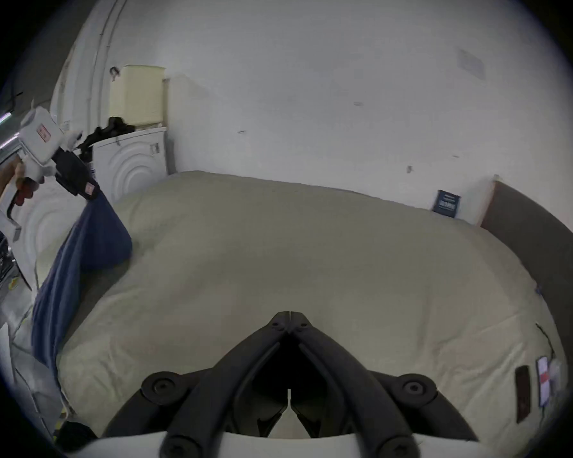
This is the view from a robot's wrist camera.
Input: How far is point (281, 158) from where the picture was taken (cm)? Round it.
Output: Roughly 100 centimeters.
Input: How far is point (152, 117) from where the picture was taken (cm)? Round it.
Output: Roughly 90 centimeters.
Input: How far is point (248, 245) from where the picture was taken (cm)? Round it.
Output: Roughly 43 centimeters.
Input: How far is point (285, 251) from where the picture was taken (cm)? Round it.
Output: Roughly 42 centimeters.
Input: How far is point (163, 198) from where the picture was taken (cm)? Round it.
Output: Roughly 68 centimeters.
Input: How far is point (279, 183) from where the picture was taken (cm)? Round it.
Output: Roughly 94 centimeters.
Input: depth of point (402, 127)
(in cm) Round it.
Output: I'd estimate 71 centimeters.
